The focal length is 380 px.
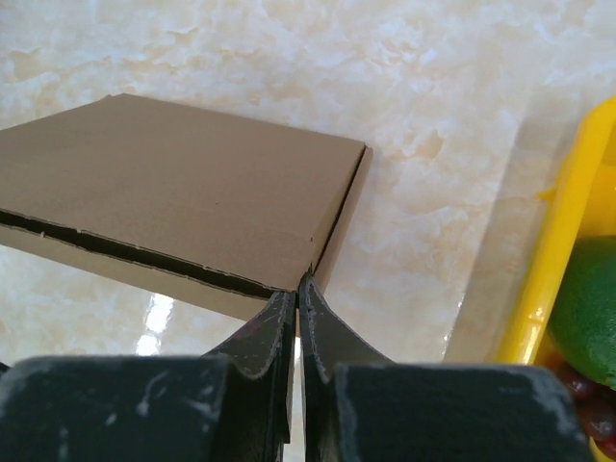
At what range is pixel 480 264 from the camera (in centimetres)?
25.2

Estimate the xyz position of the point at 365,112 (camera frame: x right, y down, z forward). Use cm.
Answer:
(4.2, -8.8, 27.3)

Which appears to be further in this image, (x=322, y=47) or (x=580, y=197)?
(x=322, y=47)

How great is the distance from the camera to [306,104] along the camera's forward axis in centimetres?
28.1

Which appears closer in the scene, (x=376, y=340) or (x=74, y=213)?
(x=74, y=213)

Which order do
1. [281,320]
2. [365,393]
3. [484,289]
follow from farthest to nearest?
1. [484,289]
2. [281,320]
3. [365,393]

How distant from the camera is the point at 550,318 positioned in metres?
0.200

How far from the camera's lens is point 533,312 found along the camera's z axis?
18.8cm

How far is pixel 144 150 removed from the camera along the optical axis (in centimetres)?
21.5

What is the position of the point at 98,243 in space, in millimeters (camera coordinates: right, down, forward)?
(-85, 4, 153)

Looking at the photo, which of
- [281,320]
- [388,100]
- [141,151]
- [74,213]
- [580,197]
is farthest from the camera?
[388,100]

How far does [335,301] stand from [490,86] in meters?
0.185

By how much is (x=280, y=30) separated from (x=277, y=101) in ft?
0.186

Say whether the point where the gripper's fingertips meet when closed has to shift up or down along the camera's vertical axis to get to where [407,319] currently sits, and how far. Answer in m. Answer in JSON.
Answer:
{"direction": "down", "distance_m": 0.038}

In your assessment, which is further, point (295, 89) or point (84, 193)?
point (295, 89)

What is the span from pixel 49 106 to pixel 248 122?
189mm

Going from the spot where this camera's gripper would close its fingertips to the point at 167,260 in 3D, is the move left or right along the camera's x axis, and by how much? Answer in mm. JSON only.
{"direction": "left", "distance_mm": 50}

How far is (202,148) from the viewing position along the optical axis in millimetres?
224

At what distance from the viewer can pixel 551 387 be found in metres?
0.033

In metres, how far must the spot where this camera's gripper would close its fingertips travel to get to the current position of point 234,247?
0.029

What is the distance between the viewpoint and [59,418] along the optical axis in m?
0.030

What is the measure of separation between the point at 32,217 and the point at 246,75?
0.191 metres

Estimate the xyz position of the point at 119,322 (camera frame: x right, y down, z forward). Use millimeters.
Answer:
(-148, 70, 295)

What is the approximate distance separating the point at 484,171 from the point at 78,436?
27.2 cm

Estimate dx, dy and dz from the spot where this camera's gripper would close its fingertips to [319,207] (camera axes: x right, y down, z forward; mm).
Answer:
(9, -33, 32)

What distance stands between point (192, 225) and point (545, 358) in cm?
21.9

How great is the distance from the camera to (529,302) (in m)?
0.190
